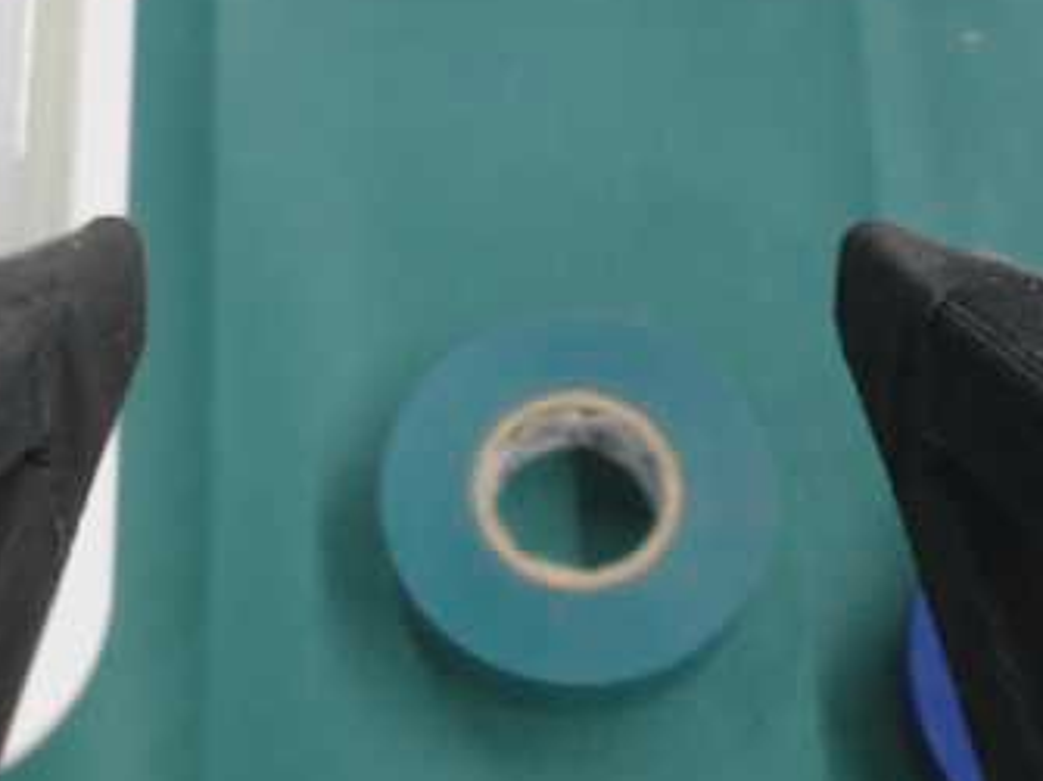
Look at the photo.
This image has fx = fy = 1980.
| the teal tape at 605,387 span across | 70mm |
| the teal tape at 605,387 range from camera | 364mm |
